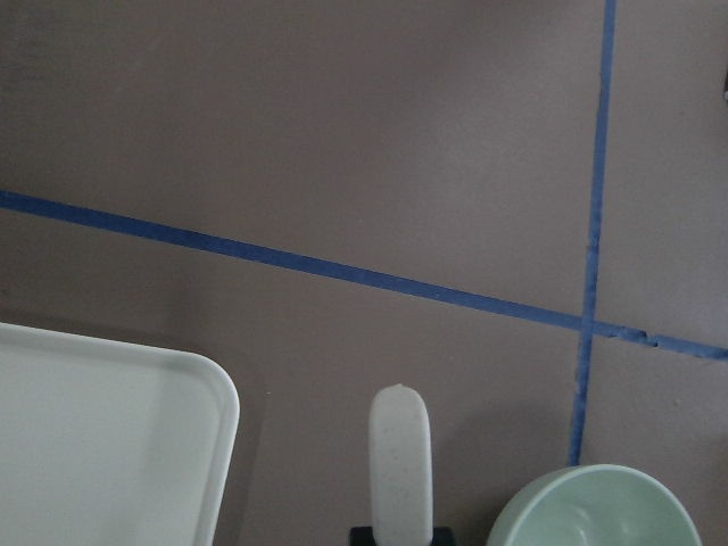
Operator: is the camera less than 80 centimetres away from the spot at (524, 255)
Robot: Yes.
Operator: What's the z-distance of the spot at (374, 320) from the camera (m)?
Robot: 0.34 metres.
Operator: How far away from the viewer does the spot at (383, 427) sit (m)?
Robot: 0.14 metres.
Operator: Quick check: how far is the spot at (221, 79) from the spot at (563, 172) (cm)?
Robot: 25 centimetres.
